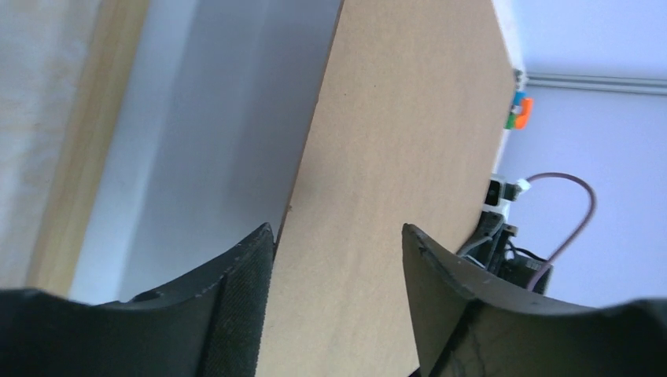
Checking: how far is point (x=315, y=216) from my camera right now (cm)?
Close to 16.0 cm.
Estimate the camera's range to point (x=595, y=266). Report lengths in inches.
Looks like 31.5 in.
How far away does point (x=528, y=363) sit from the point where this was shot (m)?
It's 0.055 m away.
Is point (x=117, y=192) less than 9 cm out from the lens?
no
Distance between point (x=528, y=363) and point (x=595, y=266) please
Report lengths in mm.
I get 959 mm.
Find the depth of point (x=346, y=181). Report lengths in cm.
Its depth is about 17.6 cm.
